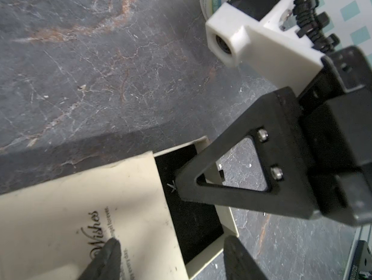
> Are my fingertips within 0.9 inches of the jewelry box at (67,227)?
no
